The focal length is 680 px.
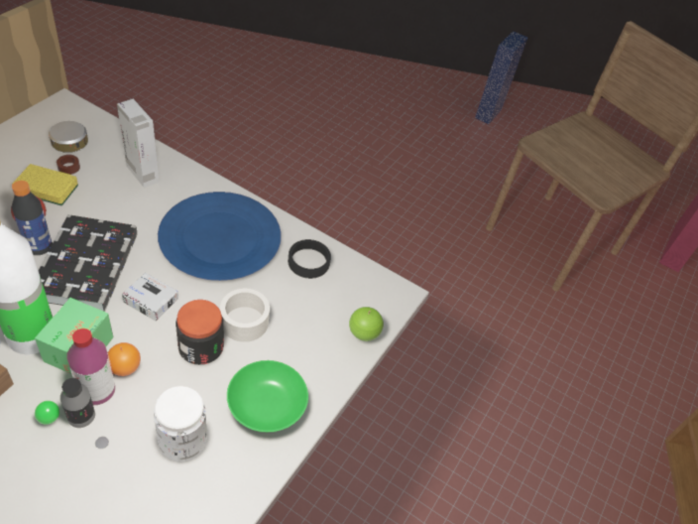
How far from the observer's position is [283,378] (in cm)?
126.1

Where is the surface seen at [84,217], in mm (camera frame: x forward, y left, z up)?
(1439, 561, 94)

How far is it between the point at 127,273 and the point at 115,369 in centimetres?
25.6

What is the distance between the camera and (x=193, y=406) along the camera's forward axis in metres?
1.085

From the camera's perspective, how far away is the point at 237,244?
147.8 cm

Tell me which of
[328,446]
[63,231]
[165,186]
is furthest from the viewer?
[328,446]

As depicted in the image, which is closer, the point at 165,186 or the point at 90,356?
the point at 90,356

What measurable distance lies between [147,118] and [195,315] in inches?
19.06

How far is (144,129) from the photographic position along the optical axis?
1.449 metres

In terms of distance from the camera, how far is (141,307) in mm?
1315

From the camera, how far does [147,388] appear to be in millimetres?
1226

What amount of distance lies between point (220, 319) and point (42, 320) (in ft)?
1.030

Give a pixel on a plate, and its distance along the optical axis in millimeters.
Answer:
[219,235], 1489 millimeters

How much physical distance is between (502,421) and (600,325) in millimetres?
634

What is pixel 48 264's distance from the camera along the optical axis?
134.5cm

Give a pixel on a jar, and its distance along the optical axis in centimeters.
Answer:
(180,423), 106.3 centimeters

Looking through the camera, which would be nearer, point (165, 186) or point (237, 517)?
point (237, 517)

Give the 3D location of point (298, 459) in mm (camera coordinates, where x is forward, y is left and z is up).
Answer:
(1175, 87, -342)

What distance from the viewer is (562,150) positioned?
2.564 metres
